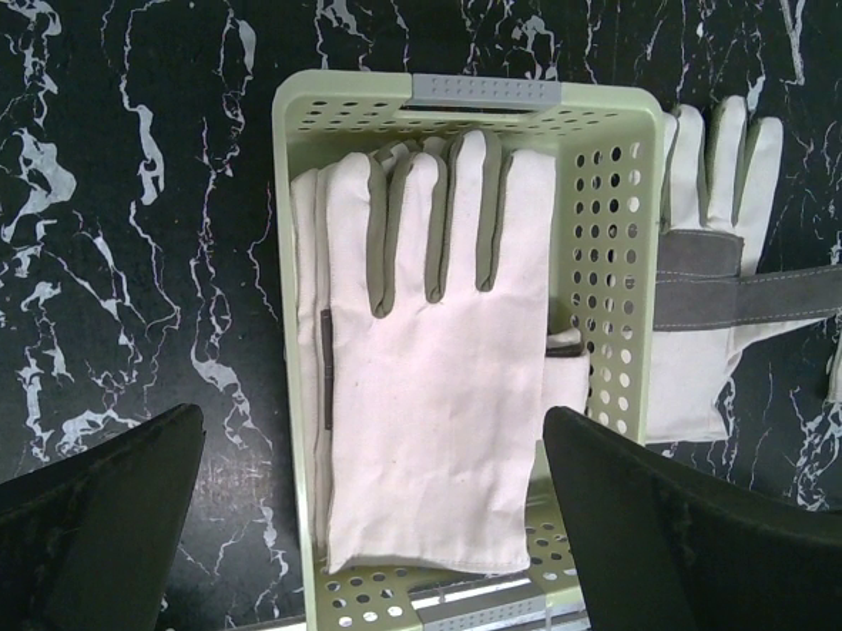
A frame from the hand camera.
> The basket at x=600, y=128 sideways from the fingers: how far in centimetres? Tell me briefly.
Roughly 12.9 centimetres to the right.
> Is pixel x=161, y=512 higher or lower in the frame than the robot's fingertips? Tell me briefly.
In the frame, pixel x=161, y=512 appears lower than the robot's fingertips.
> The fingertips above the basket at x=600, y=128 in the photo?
No.
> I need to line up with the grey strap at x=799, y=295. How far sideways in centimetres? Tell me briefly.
It's 31.0 centimetres to the right.
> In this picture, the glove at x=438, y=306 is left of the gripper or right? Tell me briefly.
Right, I think.
